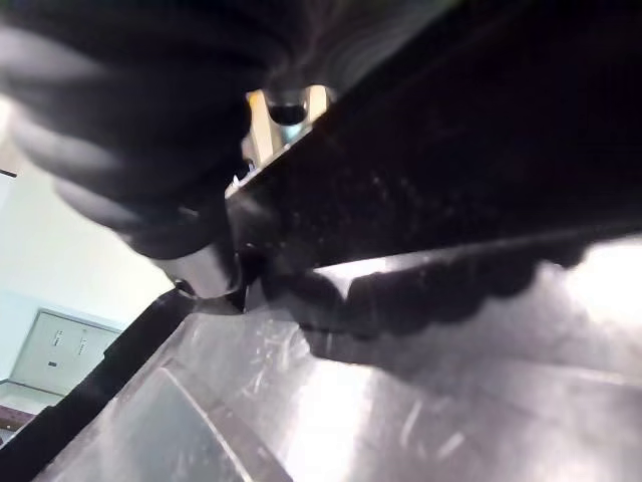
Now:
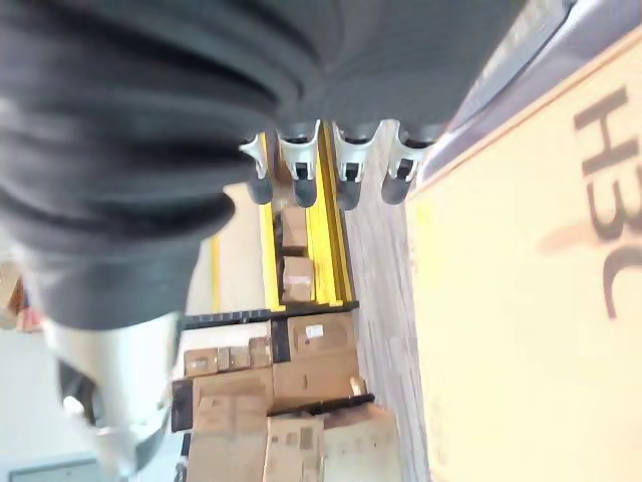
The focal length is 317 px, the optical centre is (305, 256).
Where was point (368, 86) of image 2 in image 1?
moved
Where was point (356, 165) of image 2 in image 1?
moved
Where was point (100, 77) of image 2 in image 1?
on the gripper
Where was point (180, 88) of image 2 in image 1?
on the gripper
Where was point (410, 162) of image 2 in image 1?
moved
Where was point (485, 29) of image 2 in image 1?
moved
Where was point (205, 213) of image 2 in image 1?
on the gripper
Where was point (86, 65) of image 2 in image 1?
on the gripper
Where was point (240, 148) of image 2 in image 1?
on the gripper
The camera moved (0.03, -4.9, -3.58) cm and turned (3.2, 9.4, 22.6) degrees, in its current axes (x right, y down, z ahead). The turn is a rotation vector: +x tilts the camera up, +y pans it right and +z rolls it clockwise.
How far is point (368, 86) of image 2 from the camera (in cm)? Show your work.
Same point in image 1: it moved, so can't triangulate
Depth ≈ 8.1 cm
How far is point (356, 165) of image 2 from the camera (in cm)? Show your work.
Same point in image 1: it moved, so can't triangulate
Depth ≈ 17.6 cm
